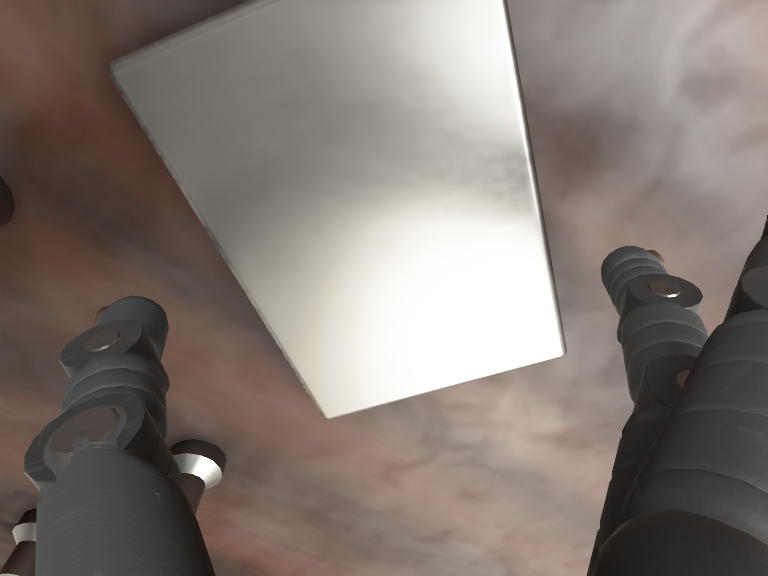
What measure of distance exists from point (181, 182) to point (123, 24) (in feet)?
0.145

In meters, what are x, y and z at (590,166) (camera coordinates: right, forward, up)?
(0.068, 0.145, 0.040)

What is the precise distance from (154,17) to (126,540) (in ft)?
0.414

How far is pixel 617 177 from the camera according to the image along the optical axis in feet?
0.482

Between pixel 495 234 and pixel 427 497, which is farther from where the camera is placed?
pixel 427 497

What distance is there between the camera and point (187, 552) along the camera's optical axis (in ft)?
0.223

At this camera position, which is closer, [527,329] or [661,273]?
[661,273]

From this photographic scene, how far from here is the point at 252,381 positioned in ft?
0.632

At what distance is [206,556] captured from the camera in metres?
0.072

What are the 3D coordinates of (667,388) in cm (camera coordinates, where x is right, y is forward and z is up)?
(5.2, 8.2, -1.8)

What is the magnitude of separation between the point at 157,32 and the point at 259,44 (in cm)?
3.6

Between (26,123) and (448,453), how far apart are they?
8.34 inches

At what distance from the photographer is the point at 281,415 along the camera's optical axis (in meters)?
0.204

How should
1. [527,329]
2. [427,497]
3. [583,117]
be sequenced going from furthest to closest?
[427,497]
[527,329]
[583,117]

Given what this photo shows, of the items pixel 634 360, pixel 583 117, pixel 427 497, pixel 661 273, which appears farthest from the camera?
pixel 427 497

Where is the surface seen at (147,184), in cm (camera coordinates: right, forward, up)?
(-7.7, 14.5, 3.4)

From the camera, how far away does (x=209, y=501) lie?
239 mm

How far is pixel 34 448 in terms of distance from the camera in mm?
83

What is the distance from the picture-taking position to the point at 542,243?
5.49 inches

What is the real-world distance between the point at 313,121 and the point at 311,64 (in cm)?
1.4

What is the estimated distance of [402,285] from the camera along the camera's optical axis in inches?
5.77

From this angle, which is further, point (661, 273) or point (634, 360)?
point (661, 273)

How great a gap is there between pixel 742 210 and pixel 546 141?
0.077 m
